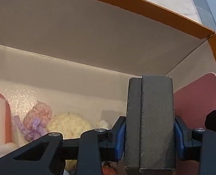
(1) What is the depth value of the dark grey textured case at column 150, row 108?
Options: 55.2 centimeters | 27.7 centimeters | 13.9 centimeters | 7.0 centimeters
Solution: 13.9 centimeters
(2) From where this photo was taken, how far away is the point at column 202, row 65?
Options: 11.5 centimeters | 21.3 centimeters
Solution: 21.3 centimeters
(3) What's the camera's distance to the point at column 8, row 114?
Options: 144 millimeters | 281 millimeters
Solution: 144 millimeters
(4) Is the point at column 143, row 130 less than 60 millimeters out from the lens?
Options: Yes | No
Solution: No
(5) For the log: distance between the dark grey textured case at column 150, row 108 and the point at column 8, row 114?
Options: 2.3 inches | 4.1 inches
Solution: 4.1 inches
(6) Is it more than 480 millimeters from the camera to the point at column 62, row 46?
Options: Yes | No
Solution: No
